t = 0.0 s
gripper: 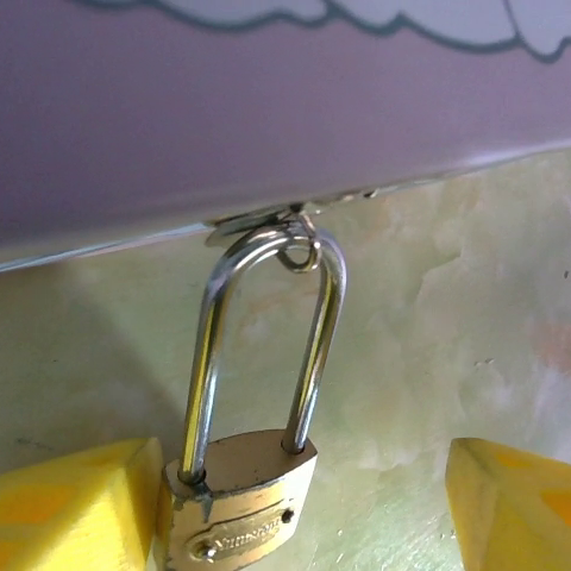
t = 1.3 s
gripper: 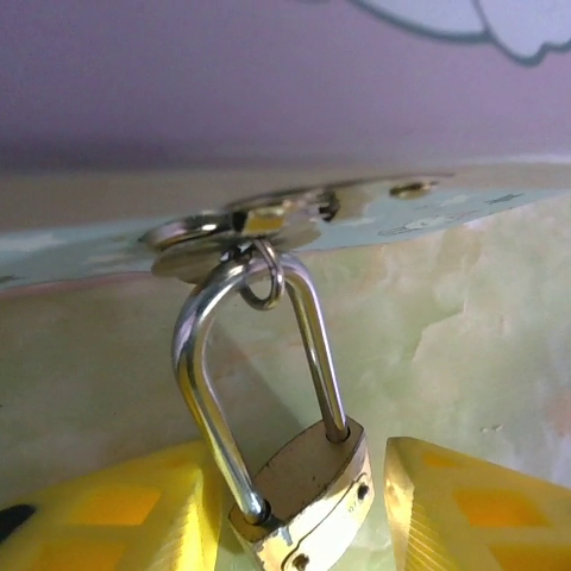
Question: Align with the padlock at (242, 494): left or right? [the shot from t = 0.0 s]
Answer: left

